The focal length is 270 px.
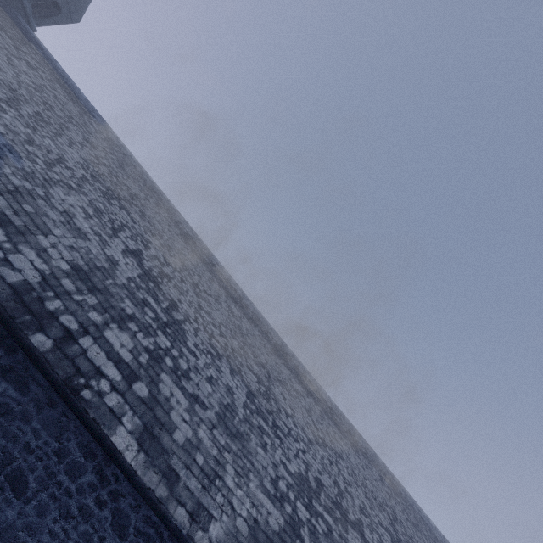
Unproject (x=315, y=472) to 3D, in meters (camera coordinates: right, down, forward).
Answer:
(1.37, 6.29, 8.52)

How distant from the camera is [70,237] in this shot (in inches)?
262

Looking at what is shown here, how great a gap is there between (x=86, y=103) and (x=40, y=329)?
13.4 m

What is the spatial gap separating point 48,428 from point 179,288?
5209mm

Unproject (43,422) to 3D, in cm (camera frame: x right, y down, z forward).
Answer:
(-366, 243, 436)

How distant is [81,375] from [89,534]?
235cm

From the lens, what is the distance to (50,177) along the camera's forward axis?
746 cm

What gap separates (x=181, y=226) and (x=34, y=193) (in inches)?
254

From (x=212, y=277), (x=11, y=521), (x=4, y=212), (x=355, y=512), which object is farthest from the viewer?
(x=212, y=277)

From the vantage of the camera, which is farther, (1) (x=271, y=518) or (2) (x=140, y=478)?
(1) (x=271, y=518)

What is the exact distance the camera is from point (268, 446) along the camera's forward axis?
756 cm

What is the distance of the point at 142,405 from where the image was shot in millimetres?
5293

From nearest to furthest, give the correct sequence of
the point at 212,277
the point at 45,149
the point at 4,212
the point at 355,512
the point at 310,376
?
the point at 4,212, the point at 45,149, the point at 355,512, the point at 212,277, the point at 310,376

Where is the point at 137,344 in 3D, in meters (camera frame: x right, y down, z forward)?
(-3.05, 1.64, 6.15)

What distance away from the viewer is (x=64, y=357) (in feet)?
15.5

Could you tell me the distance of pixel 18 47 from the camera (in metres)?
11.0

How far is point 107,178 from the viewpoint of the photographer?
1003cm

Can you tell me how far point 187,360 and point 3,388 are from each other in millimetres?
3577

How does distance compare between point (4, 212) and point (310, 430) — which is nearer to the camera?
point (4, 212)

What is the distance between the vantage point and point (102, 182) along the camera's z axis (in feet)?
31.2

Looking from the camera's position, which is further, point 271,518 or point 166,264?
point 166,264

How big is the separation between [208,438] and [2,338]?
4317 millimetres

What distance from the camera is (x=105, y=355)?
5.37 meters
